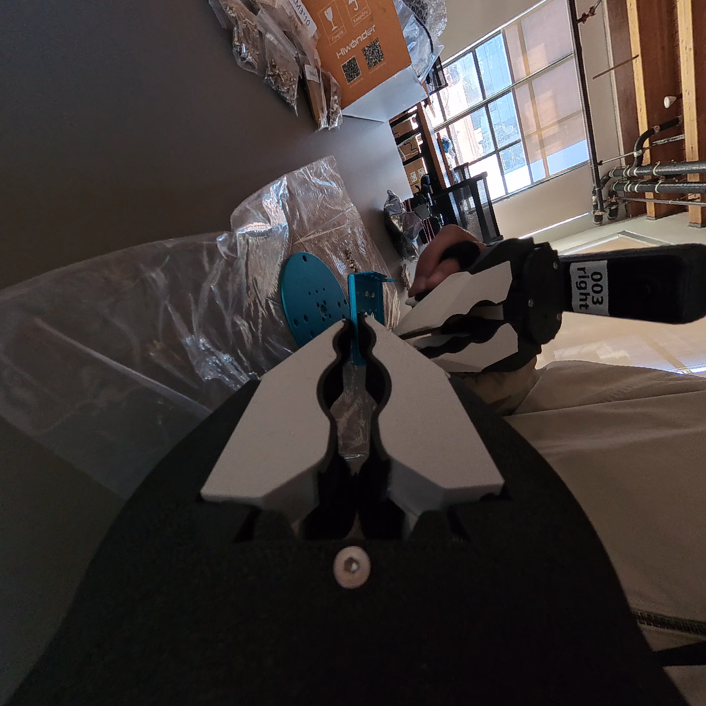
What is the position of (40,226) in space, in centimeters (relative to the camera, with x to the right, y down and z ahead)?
(-8.5, -3.4, 8.6)

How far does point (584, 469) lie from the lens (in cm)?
25.6

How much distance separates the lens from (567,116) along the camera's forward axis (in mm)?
4873

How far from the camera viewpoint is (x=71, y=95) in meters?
0.10

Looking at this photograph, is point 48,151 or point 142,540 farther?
point 48,151

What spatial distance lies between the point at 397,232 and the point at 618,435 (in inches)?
12.58

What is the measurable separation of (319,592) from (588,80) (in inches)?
273.80

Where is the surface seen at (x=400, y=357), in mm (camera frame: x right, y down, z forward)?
(16, 2, 105)

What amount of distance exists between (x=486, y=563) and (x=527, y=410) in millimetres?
349

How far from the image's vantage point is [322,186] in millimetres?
257

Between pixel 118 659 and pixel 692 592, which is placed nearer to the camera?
pixel 118 659

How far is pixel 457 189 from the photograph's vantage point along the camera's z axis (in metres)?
2.07

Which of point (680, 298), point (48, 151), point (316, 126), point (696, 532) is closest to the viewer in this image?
point (48, 151)

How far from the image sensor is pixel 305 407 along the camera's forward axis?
86 mm

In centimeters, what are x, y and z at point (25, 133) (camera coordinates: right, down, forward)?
(-9.0, -6.1, 8.8)

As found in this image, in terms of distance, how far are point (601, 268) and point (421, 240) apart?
0.45 meters

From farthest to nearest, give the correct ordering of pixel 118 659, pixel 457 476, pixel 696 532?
pixel 696 532 → pixel 457 476 → pixel 118 659

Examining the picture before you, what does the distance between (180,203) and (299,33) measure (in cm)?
22.5

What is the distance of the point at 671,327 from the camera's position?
2457 mm

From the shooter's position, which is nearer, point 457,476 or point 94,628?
point 94,628

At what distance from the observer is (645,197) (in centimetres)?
410.0

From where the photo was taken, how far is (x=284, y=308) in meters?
0.17

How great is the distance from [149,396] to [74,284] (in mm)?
34
